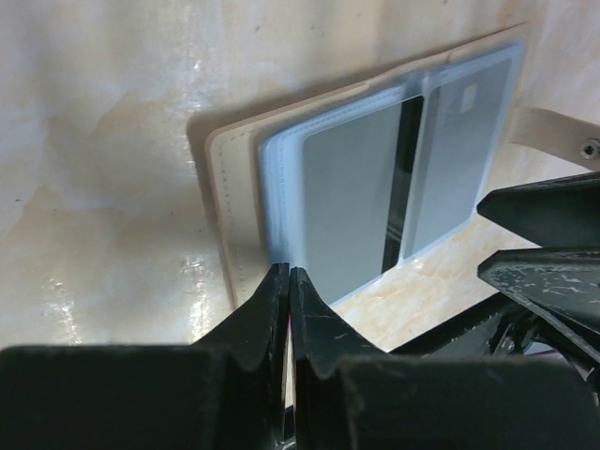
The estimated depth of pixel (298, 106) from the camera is 12.7 centimetres.
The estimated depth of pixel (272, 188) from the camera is 13.3 centimetres.
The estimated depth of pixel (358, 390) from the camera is 3.1 centimetres.
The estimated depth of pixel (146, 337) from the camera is 14.3 centimetres.
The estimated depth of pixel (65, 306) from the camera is 11.7 centimetres.
